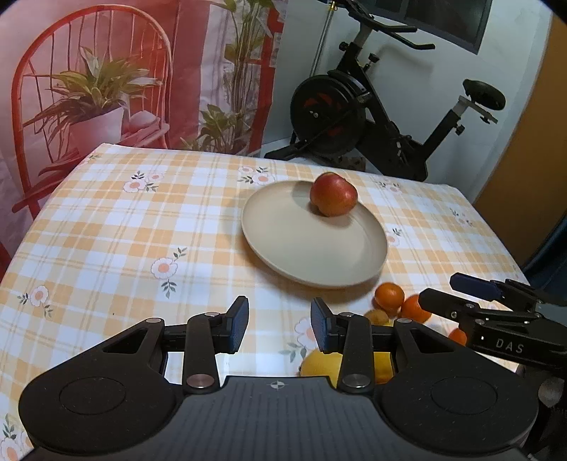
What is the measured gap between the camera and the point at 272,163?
48.7cm

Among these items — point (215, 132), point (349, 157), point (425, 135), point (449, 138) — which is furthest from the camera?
point (349, 157)

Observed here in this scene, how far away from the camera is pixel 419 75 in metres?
1.076

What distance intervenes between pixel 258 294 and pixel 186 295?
0.076 m

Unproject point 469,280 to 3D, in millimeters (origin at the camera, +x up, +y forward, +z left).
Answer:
(-40, 212, -191)

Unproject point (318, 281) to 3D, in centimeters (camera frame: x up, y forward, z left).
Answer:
(-4.7, 30.2, -4.8)

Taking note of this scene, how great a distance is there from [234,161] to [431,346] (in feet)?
1.487

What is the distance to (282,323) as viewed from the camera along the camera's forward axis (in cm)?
26.1

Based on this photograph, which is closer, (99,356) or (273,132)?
(99,356)

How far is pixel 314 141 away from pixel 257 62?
728mm

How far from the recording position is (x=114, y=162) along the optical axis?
41.0 centimetres

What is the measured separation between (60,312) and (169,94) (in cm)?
59.2

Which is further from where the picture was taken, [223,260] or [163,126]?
[163,126]

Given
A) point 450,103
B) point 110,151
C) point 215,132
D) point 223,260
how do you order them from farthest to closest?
point 450,103 > point 215,132 > point 110,151 > point 223,260

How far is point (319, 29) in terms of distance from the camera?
1.224 meters

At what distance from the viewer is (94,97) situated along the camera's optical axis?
1.298 feet

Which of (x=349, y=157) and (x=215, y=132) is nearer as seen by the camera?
(x=215, y=132)

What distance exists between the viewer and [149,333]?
0.275ft

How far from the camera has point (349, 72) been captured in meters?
1.106

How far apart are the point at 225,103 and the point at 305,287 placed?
72.5 centimetres

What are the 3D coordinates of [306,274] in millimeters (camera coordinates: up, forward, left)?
(-40, 306, -33)

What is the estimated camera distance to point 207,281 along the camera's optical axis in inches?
11.04

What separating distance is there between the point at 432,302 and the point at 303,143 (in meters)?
1.458
